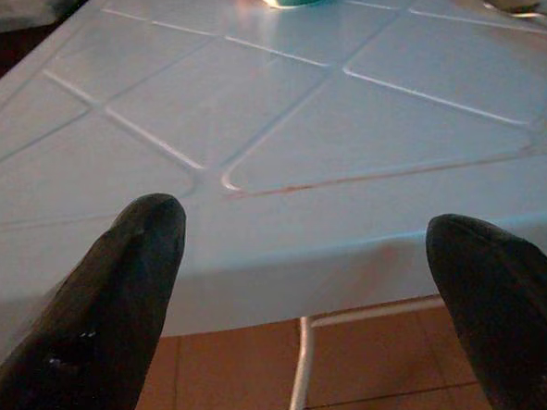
What's the depth of the spot at pixel (272, 16) in this frame in centimetres?
29.7 cm.
What's the depth of the spot at pixel (478, 310) in this frame in centimetres?
7.7 cm.
What's the depth of the spot at pixel (304, 366) in this frame in centimetres?
73.8 cm.
What's the depth of the spot at pixel (225, 192) in this frame in centimetres?
14.6 cm.
What's the depth of the spot at pixel (204, 282) in this frame in centimetres?
12.0 cm.
What's the depth of the spot at pixel (489, 89) in this frame in centimetres?
17.4 cm.
what is distance of the spot at pixel (519, 41) to the camera
Use centimetres.
20.3 cm.
How far does the spot at pixel (304, 366) sit from the spot at pixel (489, 89) in centimetres?
67.6 cm.
